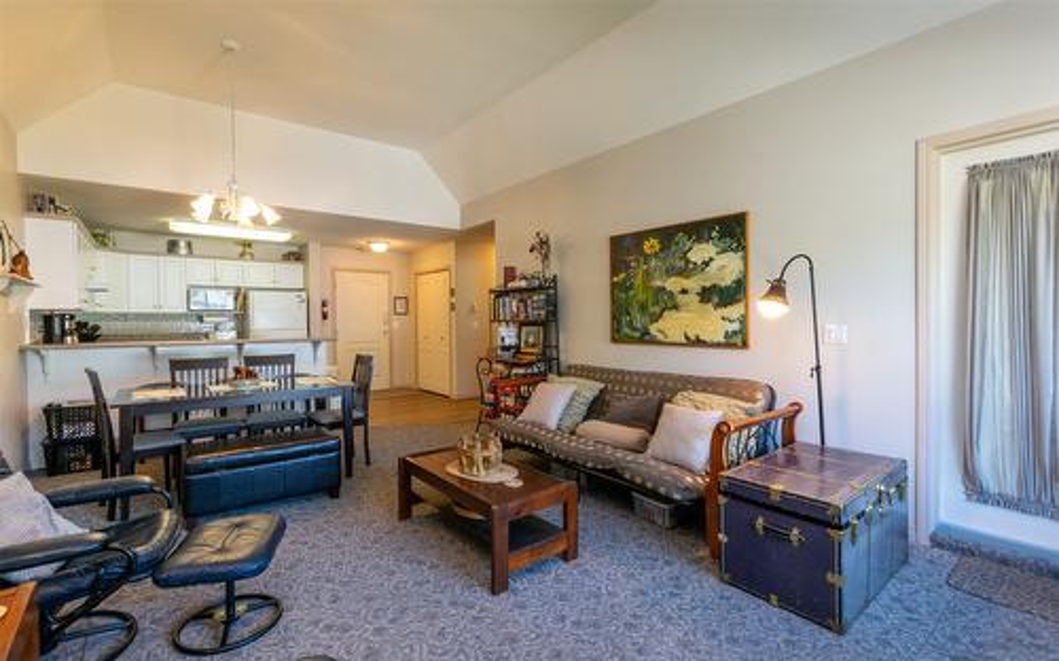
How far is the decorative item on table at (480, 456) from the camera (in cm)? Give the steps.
Edge pixels: (458, 453), (502, 453)
Real size ≈ 24.7 cm
Size in pixels = 502 - 458 = 44 px
Focal length ≈ 510 px
Distance = focal length · real size / size in pixels = 510 · 24.7 / 44 = 286.3 cm
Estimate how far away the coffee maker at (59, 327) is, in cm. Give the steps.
Edge pixels: (41, 327), (76, 327)
Real size ≈ 32.1 cm
Size in pixels = 76 - 41 = 35 px
Distance = focal length · real size / size in pixels = 510 · 32.1 / 35 = 467.7 cm
